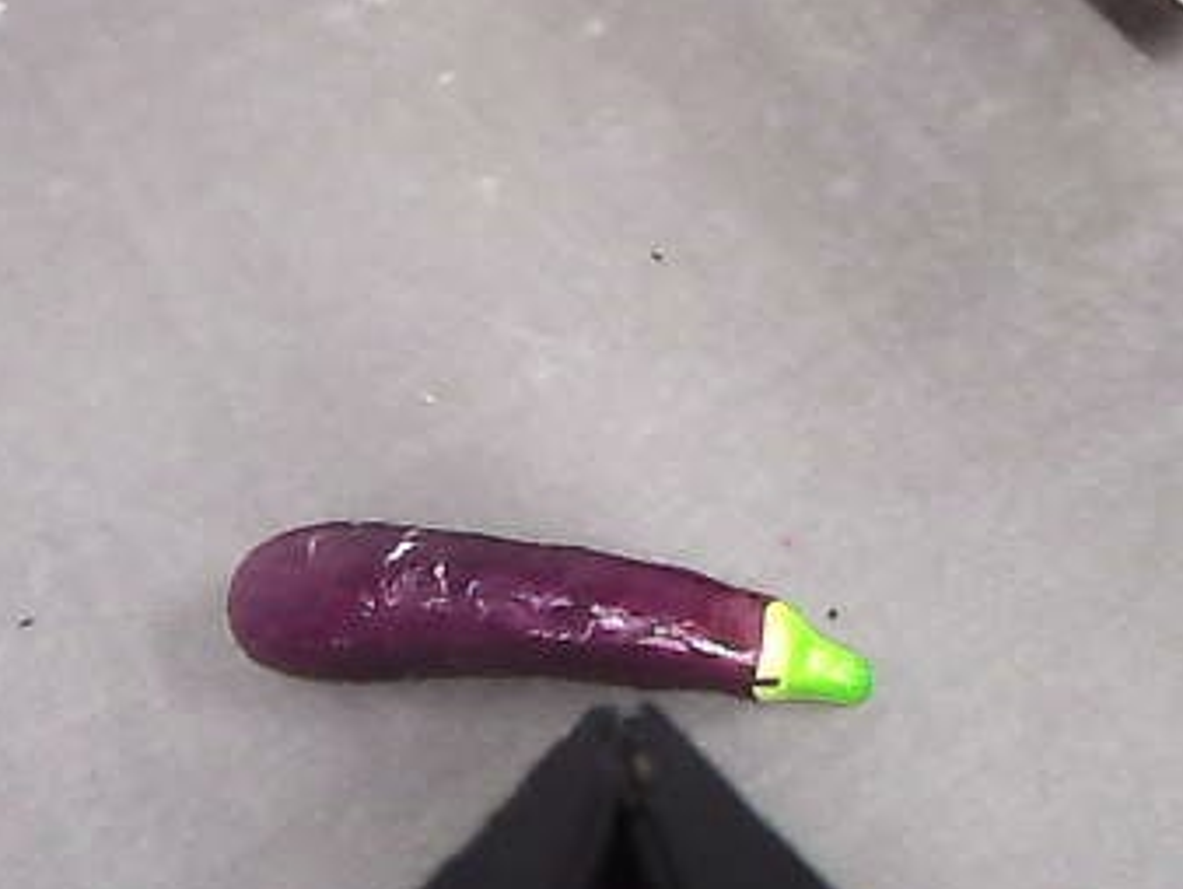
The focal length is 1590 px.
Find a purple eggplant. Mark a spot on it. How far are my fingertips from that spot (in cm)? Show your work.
Where the fingertips would meet: at (633, 818), depth ≈ 12.3 cm
Purple eggplant: at (526, 607), depth ≈ 39.9 cm
Forward = object depth − fingertip depth = 39.9 − 12.3 = 27.6 cm
Right of the fingertips ≈ -2.5 cm
Down from the fingertips ≈ 1.3 cm
Straight-line distance = √(forward² + right² + down²) = √(27.6² + (-2.5)² + 1.3²) = 27.7 cm
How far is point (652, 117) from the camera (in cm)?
52.8
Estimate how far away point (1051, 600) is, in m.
0.419
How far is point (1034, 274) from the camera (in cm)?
47.2
